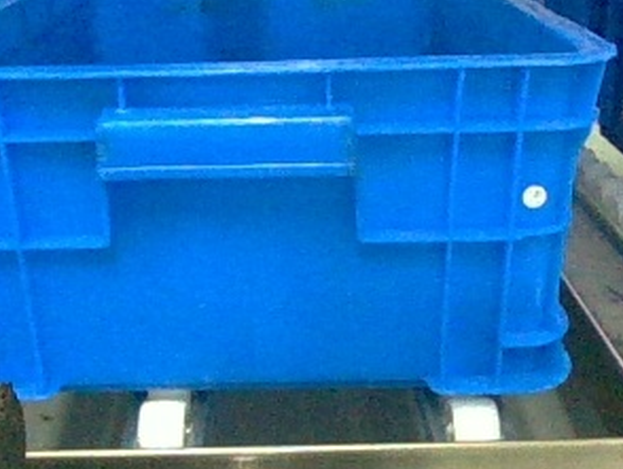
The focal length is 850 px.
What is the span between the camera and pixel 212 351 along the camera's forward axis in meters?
0.396

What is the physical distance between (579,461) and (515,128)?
0.136 meters

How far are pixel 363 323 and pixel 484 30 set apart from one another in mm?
254

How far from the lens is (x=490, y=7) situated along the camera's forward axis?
0.530 m

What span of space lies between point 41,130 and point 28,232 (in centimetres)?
4.9

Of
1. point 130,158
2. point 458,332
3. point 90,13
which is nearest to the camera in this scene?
point 130,158

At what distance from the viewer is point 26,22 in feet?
1.829

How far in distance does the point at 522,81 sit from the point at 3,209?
0.223 metres

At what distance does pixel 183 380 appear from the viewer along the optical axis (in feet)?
1.326

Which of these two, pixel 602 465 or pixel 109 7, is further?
pixel 109 7

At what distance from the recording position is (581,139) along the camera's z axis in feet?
1.161

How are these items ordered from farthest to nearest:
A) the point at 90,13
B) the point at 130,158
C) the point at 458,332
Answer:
the point at 90,13 → the point at 458,332 → the point at 130,158

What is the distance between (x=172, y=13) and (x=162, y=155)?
435mm

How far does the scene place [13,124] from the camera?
0.343 meters

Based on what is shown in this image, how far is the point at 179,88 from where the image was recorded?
1.101 ft

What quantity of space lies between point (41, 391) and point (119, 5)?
43.2cm

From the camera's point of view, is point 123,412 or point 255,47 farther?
point 255,47

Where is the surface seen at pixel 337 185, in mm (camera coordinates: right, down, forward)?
(11, -21, 358)

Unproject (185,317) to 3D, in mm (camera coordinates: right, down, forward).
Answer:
(-58, 37, 388)

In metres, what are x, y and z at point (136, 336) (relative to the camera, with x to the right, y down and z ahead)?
(-0.081, 0.047, 0.392)

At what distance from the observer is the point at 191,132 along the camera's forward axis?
1.088ft

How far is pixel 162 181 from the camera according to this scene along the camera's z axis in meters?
0.355

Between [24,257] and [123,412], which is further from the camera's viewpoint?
[123,412]
